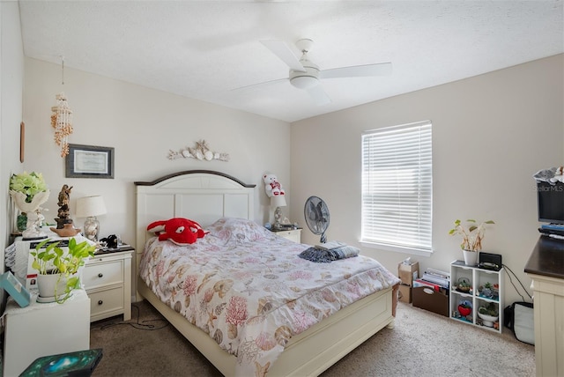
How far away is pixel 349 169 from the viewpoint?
3.98 metres

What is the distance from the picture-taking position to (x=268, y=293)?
1694mm

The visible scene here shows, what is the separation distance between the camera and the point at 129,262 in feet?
8.73

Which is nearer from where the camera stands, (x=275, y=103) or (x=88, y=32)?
(x=88, y=32)

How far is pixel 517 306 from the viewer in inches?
95.8

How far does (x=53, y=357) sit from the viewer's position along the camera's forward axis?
3.77 feet

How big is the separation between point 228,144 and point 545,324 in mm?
3687

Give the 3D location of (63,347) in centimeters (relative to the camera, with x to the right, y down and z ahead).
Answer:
(-110, 80, 134)

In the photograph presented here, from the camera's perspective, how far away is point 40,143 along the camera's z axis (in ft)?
8.43

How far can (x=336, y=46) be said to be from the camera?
2289 millimetres

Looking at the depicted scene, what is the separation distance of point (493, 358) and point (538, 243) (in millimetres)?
984

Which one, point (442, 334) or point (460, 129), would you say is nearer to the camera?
point (442, 334)

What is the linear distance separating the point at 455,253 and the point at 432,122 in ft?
5.05

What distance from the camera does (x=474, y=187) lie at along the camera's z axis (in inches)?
113

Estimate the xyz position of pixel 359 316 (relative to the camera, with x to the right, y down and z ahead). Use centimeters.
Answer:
(64, 105, 216)

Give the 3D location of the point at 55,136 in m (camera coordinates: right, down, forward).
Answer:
(-2.18, -0.50, 2.55)

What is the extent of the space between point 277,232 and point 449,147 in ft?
8.25

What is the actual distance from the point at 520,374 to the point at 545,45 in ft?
8.70

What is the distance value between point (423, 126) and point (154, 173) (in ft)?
11.1

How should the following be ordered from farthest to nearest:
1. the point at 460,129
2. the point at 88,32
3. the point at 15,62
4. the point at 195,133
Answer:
1. the point at 195,133
2. the point at 460,129
3. the point at 88,32
4. the point at 15,62

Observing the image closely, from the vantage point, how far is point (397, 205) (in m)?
3.51

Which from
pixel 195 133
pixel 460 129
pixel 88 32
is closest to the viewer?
pixel 88 32
